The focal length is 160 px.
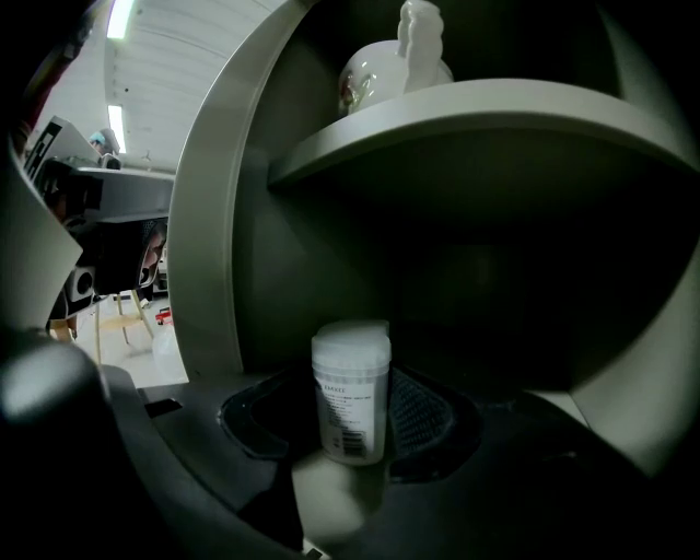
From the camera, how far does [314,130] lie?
0.117m

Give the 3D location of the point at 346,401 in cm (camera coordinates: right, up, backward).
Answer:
(-0.4, -6.7, -7.8)

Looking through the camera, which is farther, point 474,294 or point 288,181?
point 474,294

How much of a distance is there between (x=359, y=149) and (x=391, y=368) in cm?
11.6

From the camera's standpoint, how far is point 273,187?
9.9 cm

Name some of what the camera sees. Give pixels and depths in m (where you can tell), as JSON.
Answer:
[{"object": "small white plastic jar", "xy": [351, 386], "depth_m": 0.077}, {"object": "grey locker", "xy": [219, 273]}, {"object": "white mug", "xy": [377, 67]}]

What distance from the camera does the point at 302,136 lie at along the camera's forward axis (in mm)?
109

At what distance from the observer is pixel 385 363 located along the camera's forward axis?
0.272 feet

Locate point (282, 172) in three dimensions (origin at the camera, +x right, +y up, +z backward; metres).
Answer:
(-0.044, 0.066, -0.089)

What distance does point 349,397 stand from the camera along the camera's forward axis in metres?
0.078

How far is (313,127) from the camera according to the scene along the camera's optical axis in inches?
4.52

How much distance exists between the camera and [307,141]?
76mm

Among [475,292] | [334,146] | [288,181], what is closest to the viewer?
[334,146]

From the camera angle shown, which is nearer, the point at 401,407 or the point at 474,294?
the point at 401,407

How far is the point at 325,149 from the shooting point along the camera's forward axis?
7.0 cm

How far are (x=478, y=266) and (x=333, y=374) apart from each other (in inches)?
14.70
